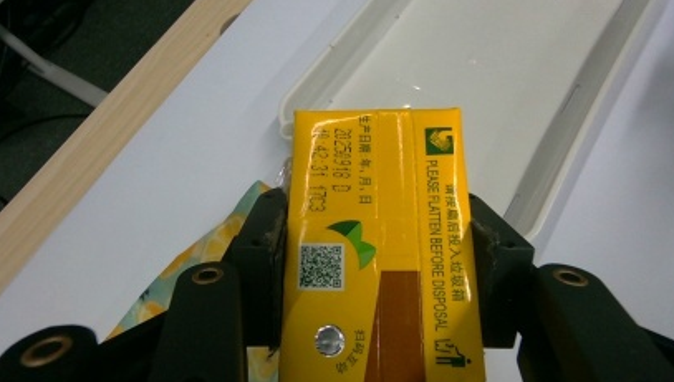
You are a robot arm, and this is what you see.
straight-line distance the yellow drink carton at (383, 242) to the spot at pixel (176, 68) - 39.9cm
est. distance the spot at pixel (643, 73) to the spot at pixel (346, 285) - 35.4cm
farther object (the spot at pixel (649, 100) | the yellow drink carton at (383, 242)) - the spot at pixel (649, 100)
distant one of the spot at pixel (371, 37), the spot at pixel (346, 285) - the spot at pixel (371, 37)
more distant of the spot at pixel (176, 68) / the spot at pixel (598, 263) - the spot at pixel (176, 68)
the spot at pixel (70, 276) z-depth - 29.5cm
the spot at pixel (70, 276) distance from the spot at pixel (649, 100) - 49.5cm
